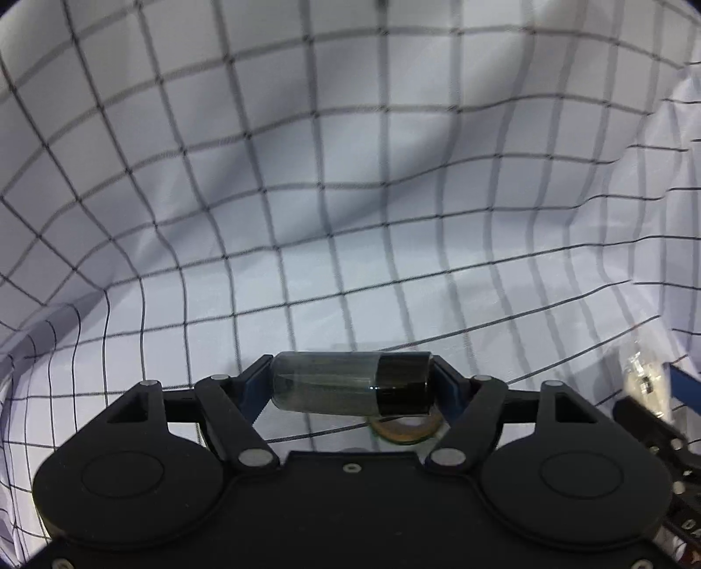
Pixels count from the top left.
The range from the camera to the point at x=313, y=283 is 0.199 metres.
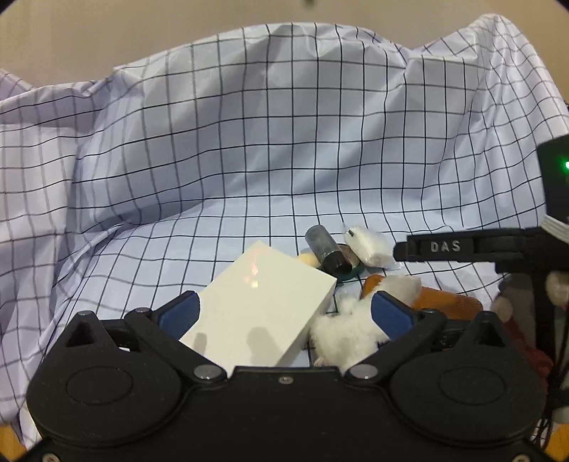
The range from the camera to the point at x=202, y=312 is 0.200 metres.
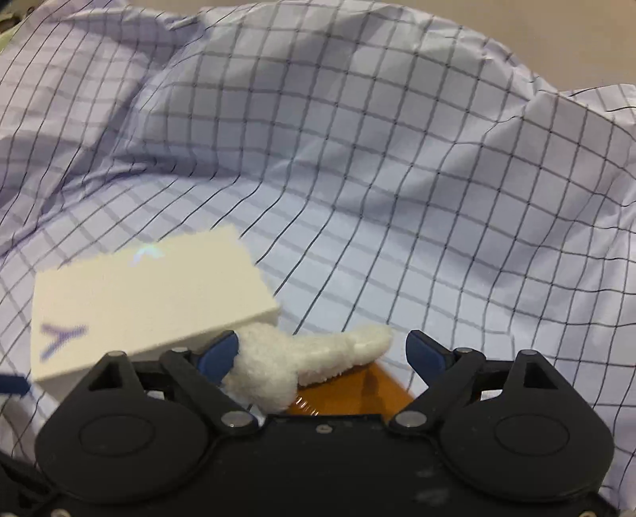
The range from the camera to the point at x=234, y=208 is 0.325 metres.
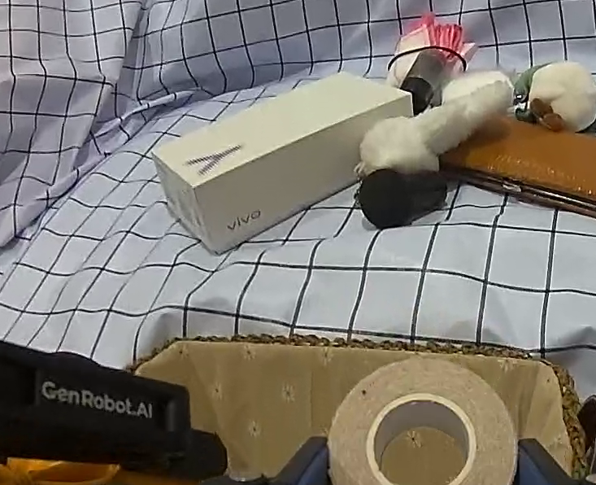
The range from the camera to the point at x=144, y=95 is 0.681 metres.
